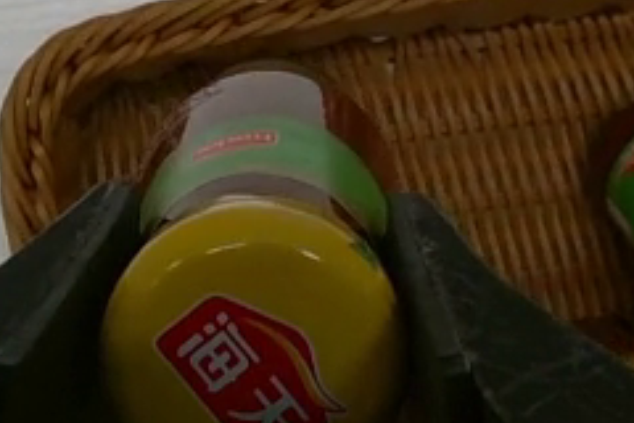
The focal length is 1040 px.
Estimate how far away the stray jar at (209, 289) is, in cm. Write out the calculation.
Physical size ~ 2.9 cm
Edges: (112, 298), (386, 275)
Size in pixels = sqrt((386 - 112)**2 + (298 - 275)**2) = 275 px
Distance = focal length * physical size / size in pixels = 1040 * 2.9 / 275 = 11.0 cm
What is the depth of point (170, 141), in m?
0.15
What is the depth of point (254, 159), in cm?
12.7
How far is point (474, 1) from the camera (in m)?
0.31
